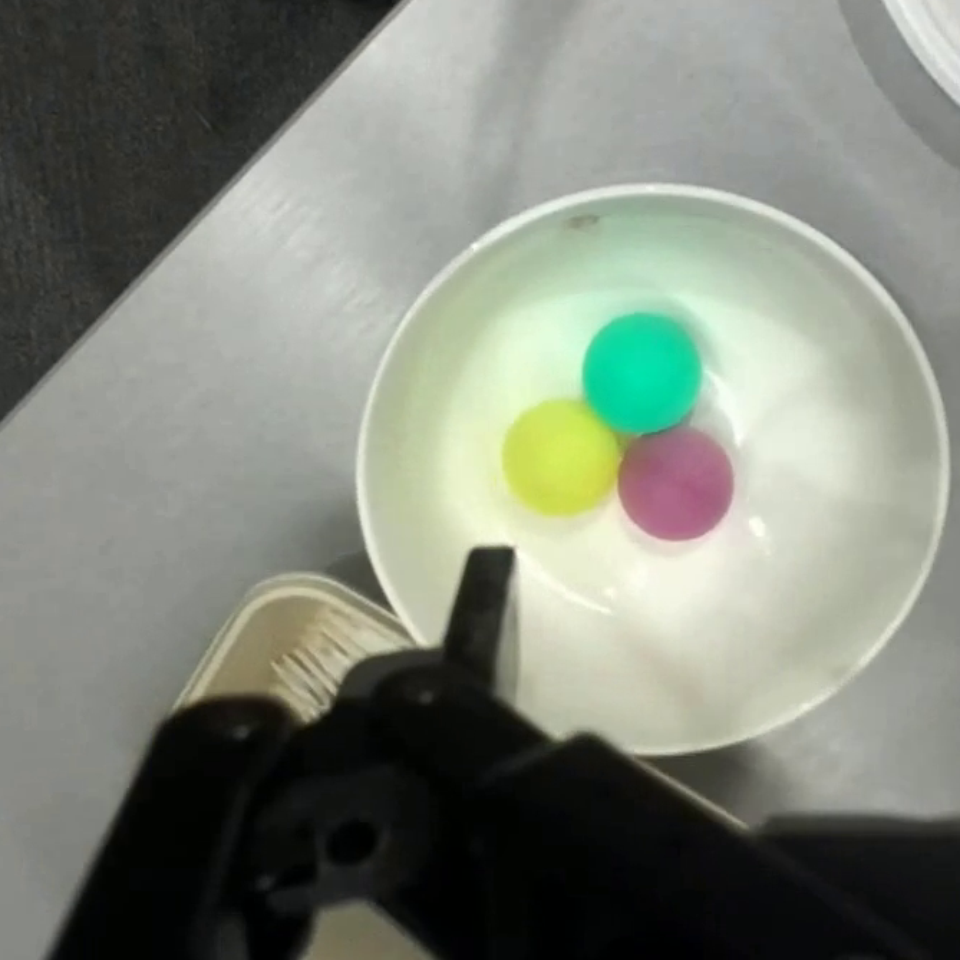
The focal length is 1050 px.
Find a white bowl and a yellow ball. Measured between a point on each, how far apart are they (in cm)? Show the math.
White bowl: at (845, 356), depth ≈ 33.0 cm
Yellow ball: at (560, 458), depth ≈ 34.9 cm
Gap across the image ≈ 9.6 cm
Depth gap = 34.9 - 33.0 = 1.9 cm
Distance = √(gap across the image² + depth gap²) = √(9.6² + 1.9²) = 9.8 cm
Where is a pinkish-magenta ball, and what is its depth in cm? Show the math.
Position in the image: (676, 484)
Edges: (622, 501), (733, 470)
Apparent size = √((733 - 622)² + (501 - 470)²) = 115 px
True size ≈ 3.8 cm
Depth = focal length × true size / apparent size = 1050 × 3.8 / 115 = 34.7 cm
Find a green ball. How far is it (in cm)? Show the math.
Position in the image: (642, 373)
Edges: (642, 310), (642, 435)
Apparent size = 435 - 310 = 125 px
True size ≈ 4.0 cm
Depth = focal length × true size / apparent size = 1050 × 4.0 / 125 = 33.6 cm
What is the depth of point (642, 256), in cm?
33.2
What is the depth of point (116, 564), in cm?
40.8
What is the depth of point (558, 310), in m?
0.353
